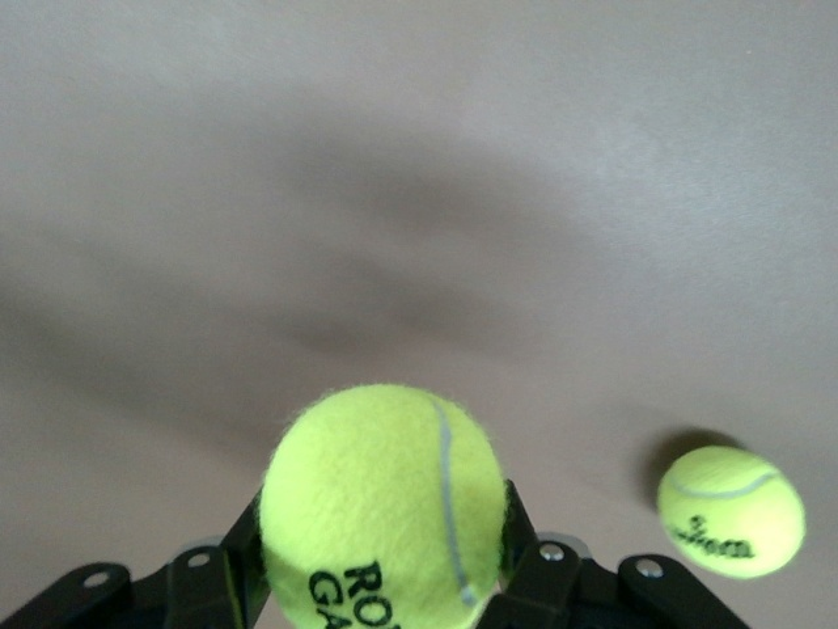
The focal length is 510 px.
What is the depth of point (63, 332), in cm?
38.5
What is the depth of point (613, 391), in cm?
30.7
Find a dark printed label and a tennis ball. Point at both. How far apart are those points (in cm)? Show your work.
Dark printed label: at (347, 599), depth ≈ 10.3 cm
Tennis ball: at (382, 503), depth ≈ 10.5 cm
Offset in the image plane ≈ 2.0 cm
Depth offset = 10.5 - 10.3 = 0.2 cm
Distance = sqrt(offset in the image plane^2 + depth offset^2) = sqrt(2.0^2 + 0.2^2) = 2.0 cm
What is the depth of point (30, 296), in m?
0.382
